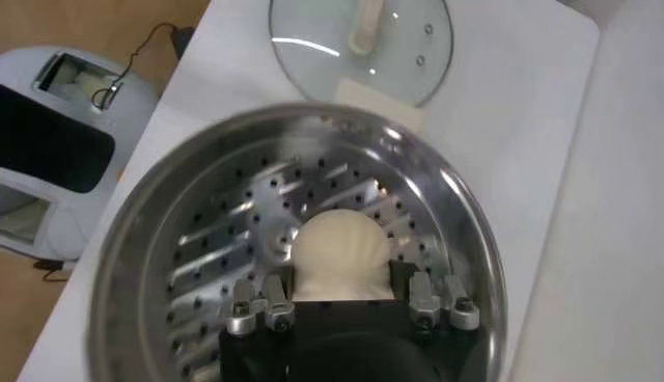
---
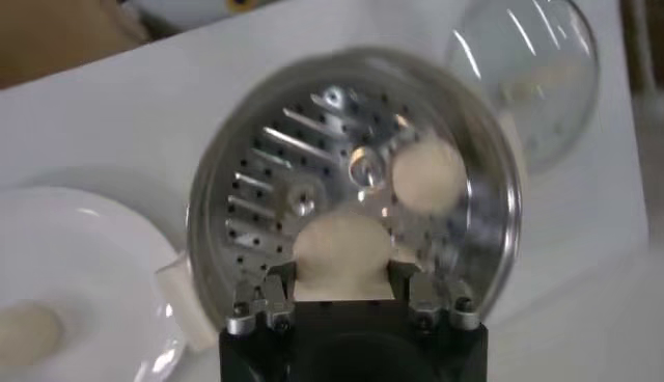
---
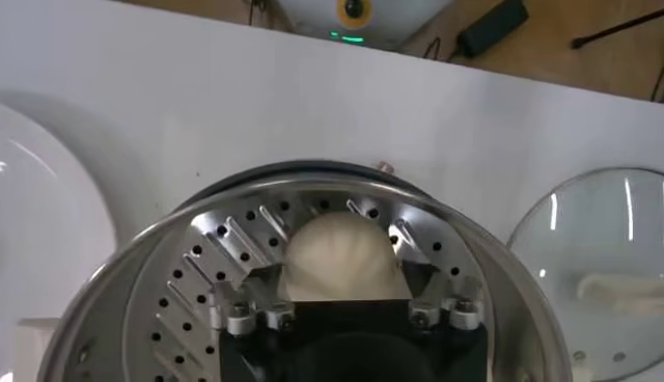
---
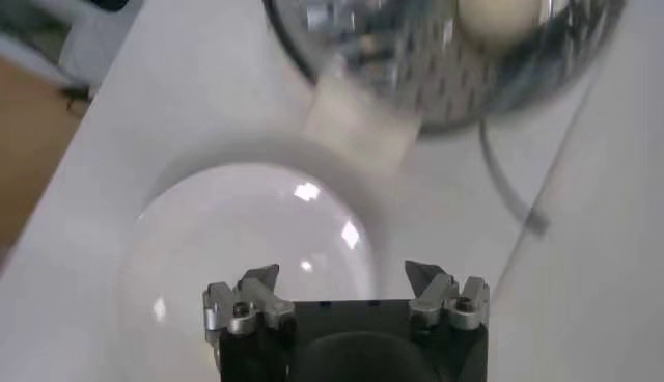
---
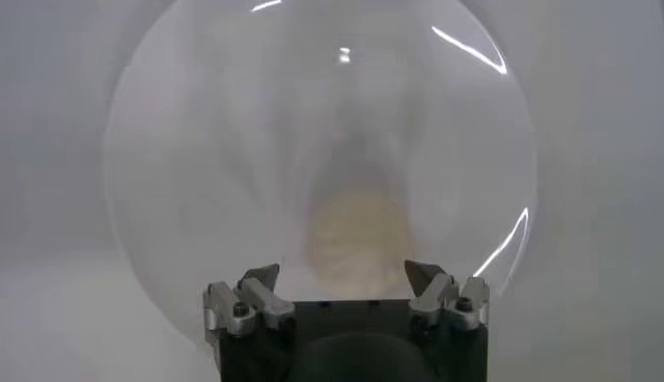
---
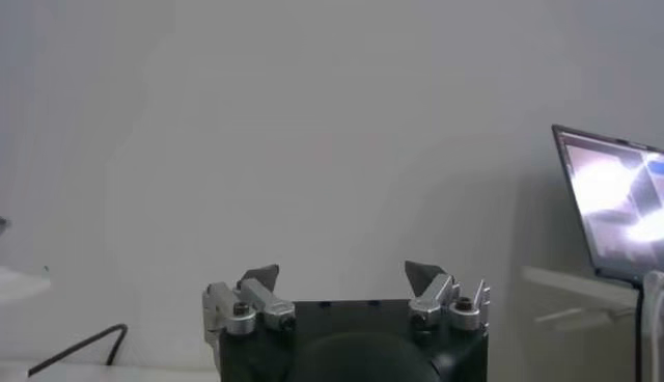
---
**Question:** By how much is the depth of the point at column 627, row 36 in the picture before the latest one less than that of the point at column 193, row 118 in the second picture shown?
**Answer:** 12.7 centimeters

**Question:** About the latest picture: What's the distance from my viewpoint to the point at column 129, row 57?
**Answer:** about 50.7 centimeters

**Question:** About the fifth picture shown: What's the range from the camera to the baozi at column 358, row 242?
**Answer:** about 27.3 centimeters

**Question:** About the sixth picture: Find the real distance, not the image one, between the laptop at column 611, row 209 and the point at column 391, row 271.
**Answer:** about 36.9 centimeters

